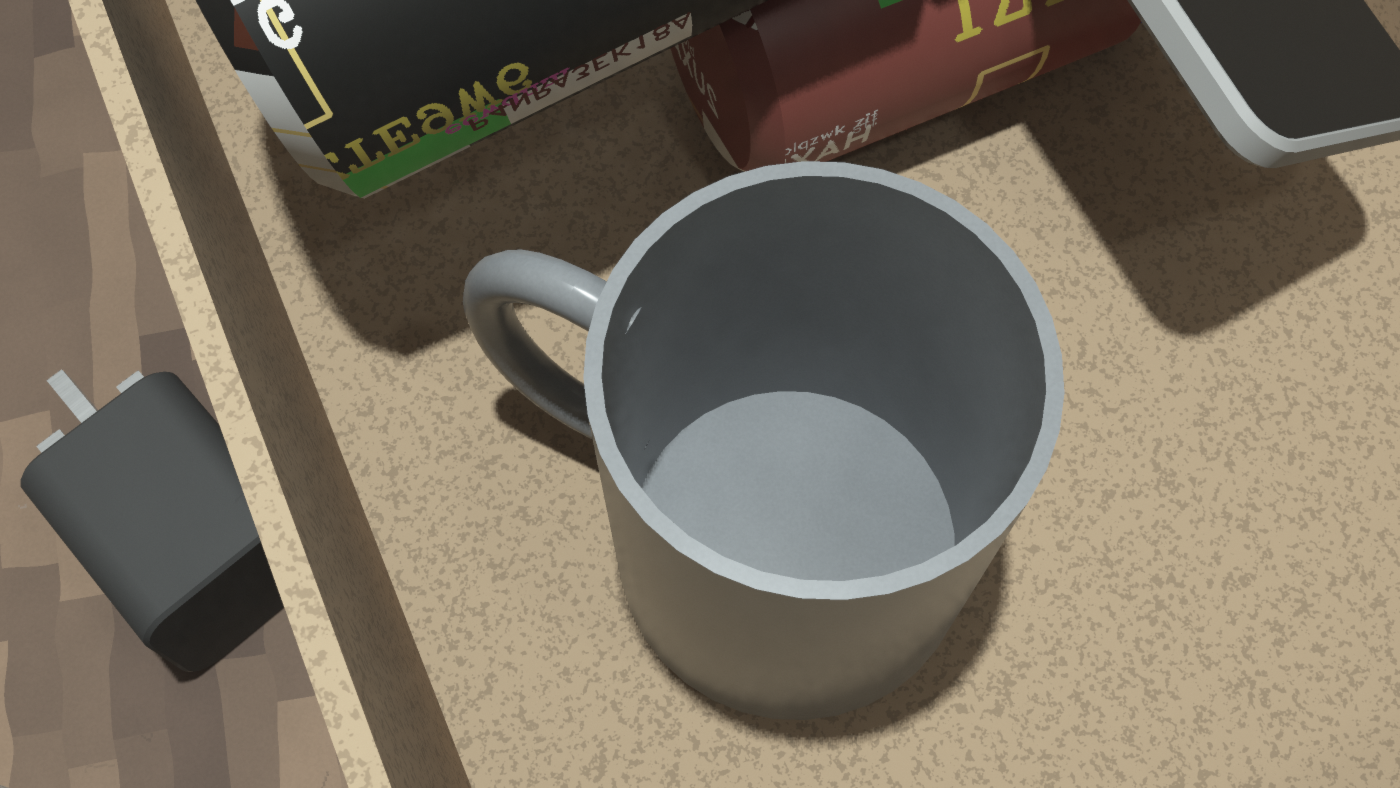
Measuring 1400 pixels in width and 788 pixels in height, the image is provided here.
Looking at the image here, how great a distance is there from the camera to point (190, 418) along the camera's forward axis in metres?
0.31

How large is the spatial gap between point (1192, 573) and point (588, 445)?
143 mm

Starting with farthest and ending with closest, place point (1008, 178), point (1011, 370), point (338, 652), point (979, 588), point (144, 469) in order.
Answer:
point (1008, 178)
point (979, 588)
point (144, 469)
point (1011, 370)
point (338, 652)

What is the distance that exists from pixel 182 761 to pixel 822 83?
206 mm

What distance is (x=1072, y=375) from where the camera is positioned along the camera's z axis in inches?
13.79

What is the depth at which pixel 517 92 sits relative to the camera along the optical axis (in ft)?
0.89

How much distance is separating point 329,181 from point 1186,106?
0.23 metres

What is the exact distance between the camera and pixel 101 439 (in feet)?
1.01

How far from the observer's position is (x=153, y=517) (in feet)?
0.99

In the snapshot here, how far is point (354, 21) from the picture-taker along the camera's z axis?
24.7 cm

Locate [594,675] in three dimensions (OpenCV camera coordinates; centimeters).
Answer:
(-2.3, 6.3, 32.2)

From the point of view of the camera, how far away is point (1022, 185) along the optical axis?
0.37 metres

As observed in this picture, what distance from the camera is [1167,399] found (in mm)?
348

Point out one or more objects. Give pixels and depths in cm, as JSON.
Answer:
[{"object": "plug", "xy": [157, 517], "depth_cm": 30.1}]

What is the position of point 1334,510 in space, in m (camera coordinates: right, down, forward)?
(0.147, 0.027, 0.336)

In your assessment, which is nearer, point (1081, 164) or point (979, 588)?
point (979, 588)

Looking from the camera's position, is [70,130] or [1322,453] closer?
[1322,453]
